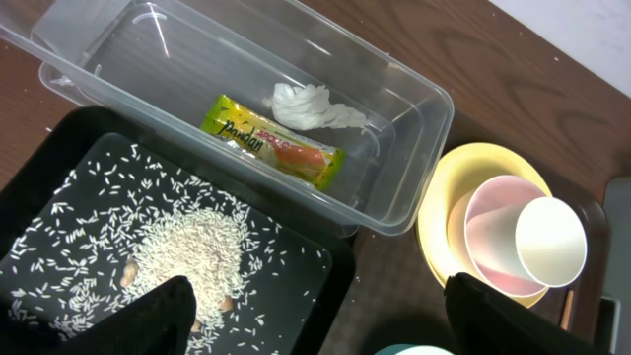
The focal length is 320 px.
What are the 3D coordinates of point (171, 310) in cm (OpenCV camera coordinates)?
(-3.8, 3.4, 8.1)

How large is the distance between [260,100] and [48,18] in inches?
7.02

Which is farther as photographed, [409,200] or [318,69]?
[318,69]

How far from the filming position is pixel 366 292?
31.9 cm

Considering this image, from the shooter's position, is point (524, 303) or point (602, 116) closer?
point (524, 303)

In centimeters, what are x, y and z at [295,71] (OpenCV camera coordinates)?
(-2.4, -11.3, 33.9)

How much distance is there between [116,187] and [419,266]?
0.998ft

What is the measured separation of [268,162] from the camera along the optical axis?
0.312 metres

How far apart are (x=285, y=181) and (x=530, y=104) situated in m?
0.379

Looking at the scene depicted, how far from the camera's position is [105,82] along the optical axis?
201 mm

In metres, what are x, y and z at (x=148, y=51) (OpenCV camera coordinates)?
(-0.168, -0.125, 0.314)

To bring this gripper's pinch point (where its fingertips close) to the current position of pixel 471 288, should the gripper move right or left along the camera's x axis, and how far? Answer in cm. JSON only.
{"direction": "right", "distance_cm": 4.0}

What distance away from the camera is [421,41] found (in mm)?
400

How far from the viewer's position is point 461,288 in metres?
0.087

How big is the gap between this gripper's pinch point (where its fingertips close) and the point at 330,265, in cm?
22.7

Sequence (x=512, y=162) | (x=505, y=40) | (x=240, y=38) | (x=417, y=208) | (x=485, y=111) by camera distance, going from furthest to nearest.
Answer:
(x=505, y=40) > (x=485, y=111) > (x=512, y=162) > (x=240, y=38) > (x=417, y=208)

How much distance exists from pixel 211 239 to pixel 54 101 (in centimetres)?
18.8

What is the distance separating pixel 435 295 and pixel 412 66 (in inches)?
10.44

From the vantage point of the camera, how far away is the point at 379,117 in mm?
338

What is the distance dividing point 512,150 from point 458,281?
14.72 inches

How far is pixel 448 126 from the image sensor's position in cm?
25.7

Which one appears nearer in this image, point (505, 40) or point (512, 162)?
point (512, 162)

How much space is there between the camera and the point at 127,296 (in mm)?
269

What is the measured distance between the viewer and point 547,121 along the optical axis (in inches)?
16.66

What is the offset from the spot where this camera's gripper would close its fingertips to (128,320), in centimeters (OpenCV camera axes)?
(-3.8, -0.4, -3.0)

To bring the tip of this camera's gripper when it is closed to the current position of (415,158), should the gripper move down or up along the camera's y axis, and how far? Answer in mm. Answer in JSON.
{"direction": "up", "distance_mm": 50}

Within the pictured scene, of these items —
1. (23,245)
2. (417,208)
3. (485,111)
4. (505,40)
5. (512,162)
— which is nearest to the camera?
(417,208)
